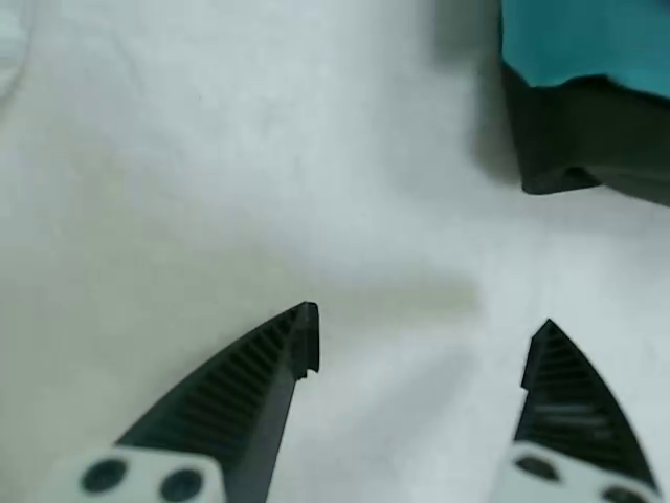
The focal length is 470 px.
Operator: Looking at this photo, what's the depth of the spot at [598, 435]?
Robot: The camera is 85mm from the spot at [598, 435].
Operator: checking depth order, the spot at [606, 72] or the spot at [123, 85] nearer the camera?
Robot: The spot at [606, 72], it seems.
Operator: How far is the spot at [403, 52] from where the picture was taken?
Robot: About 139mm.
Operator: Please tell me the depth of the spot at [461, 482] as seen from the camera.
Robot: It's about 143mm away.
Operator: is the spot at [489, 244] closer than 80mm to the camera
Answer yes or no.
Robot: no
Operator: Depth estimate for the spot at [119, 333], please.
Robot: Its depth is about 135mm.
